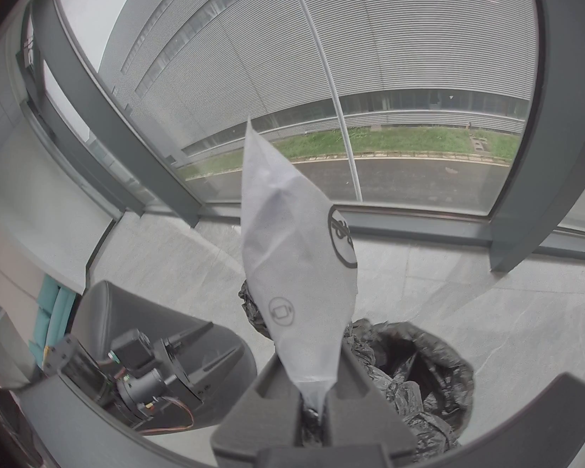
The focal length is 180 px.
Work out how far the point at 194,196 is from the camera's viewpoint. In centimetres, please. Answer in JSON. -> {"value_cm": 106}
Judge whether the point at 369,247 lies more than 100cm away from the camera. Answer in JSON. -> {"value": false}
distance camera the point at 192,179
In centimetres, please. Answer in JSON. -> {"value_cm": 91}
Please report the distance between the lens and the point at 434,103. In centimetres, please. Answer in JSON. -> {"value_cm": 26}
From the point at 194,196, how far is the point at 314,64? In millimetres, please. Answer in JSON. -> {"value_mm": 1002}
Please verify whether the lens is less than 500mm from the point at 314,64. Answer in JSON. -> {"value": true}
